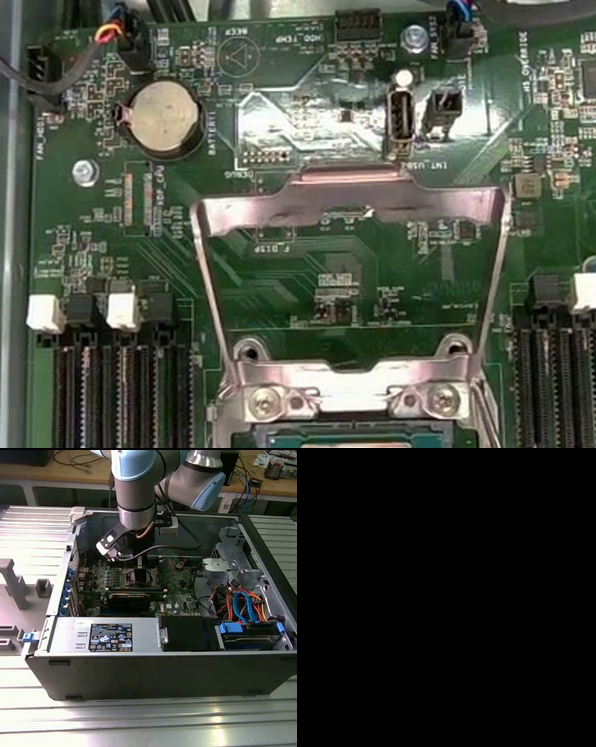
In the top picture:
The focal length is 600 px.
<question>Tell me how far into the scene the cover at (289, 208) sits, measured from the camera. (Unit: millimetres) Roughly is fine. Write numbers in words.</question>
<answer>One hundred sixty-seven millimetres</answer>
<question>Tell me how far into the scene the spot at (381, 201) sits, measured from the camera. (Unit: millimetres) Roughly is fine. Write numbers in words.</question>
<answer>One hundred sixty-five millimetres</answer>
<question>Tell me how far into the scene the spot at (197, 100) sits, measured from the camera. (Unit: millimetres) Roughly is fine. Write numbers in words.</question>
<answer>One hundred seventy millimetres</answer>
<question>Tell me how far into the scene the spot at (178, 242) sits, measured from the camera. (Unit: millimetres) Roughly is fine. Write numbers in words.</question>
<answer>One hundred sixty-nine millimetres</answer>
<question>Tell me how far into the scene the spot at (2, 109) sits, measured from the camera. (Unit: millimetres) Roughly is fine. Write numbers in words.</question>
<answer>One hundred sixty-eight millimetres</answer>
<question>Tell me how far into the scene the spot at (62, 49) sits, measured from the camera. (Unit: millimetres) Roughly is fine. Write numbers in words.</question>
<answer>One hundred eighty-two millimetres</answer>
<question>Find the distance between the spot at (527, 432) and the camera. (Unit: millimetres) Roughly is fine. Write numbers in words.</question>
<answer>One hundred fifty-one millimetres</answer>
